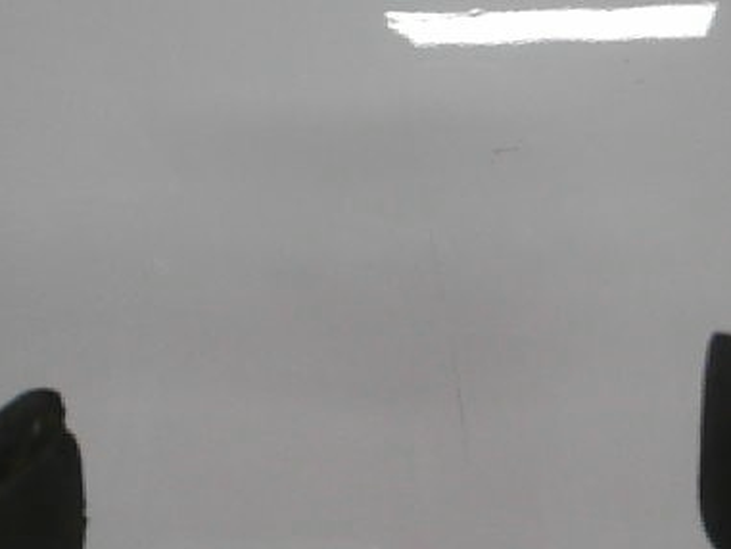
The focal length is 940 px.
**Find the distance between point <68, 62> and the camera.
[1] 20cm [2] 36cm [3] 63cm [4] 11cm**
2

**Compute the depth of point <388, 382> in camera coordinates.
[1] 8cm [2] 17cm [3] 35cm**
3

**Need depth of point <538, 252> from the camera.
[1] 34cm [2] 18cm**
1

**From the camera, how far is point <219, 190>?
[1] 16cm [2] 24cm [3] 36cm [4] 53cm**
3

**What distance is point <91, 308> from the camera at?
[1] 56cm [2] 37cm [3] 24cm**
2

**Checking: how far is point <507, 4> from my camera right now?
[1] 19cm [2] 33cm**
2

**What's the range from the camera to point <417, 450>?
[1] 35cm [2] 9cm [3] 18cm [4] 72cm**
1

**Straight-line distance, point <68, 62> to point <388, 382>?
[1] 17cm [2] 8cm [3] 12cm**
1

